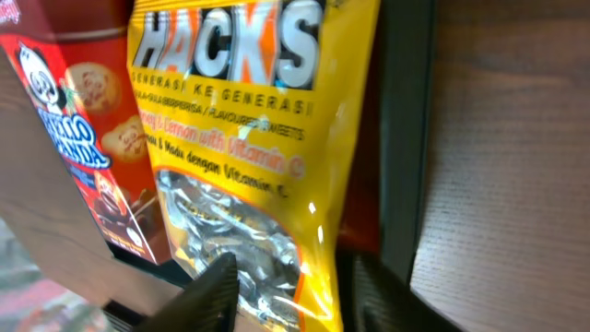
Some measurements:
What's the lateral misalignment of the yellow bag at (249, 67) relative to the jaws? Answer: My estimate is 12 mm left.
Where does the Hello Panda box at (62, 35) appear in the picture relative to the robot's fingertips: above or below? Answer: In the picture, the Hello Panda box at (62, 35) is above the robot's fingertips.
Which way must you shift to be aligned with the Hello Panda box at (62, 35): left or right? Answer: Left!
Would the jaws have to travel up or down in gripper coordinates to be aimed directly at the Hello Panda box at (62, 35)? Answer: Move up.
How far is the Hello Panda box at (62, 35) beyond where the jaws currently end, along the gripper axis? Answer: 52 mm or so.
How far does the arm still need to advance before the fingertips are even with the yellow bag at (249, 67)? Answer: 16 mm from the fingertips.
